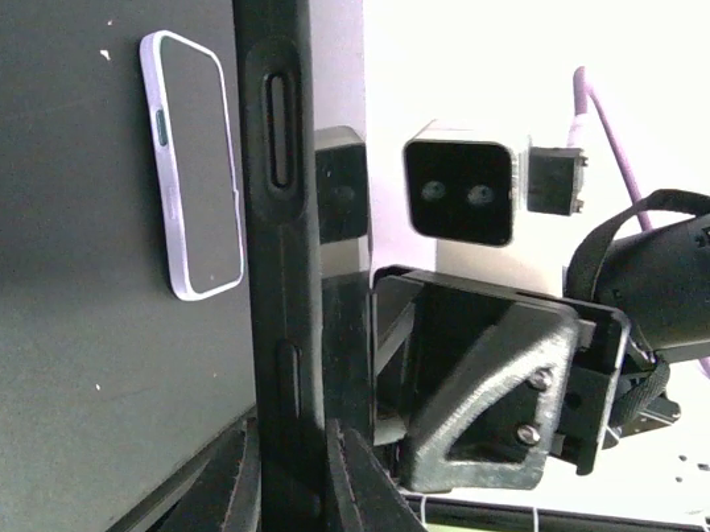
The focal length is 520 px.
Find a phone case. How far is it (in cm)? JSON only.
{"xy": [151, 44], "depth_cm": 27.5}
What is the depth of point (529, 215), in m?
0.20
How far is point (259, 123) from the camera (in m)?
0.07
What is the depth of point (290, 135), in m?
0.07
